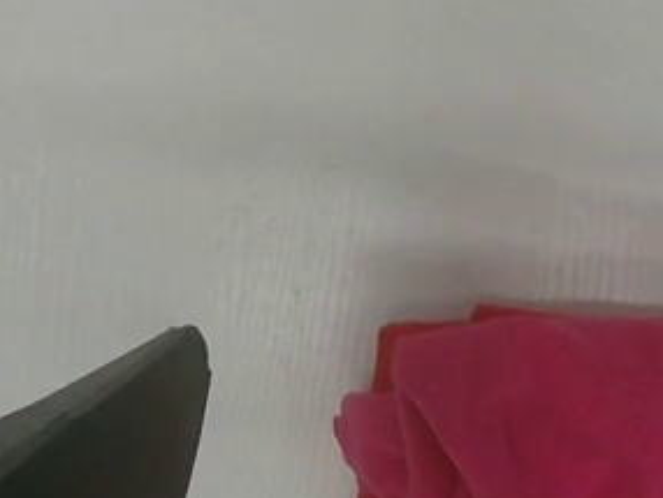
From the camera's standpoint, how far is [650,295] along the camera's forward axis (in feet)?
1.119

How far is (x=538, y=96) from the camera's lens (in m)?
0.346

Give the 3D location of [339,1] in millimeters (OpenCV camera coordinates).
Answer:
(4, -96, 355)

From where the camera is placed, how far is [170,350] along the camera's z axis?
0.455ft

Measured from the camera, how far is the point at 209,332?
1.174 ft

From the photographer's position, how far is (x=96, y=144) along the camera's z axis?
0.367m

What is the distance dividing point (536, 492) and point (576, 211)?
4.47 inches

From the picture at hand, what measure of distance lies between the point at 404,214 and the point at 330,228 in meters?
0.029

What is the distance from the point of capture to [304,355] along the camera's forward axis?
0.352 metres

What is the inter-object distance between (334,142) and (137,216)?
8.1cm

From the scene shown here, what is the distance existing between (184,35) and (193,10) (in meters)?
0.011

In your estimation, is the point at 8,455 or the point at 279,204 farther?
the point at 279,204

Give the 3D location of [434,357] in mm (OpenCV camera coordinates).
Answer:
(34, 35, 291)

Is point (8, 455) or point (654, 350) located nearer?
point (8, 455)

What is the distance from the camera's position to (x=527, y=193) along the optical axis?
1.131ft

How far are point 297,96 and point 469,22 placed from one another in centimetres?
7.2

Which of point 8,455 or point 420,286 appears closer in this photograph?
point 8,455

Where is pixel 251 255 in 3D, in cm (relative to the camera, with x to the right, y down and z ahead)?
(-2.9, 0.3, 35.7)

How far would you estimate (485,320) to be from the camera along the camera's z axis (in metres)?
0.301

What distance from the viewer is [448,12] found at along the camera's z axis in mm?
350

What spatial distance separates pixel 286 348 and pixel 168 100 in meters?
0.106
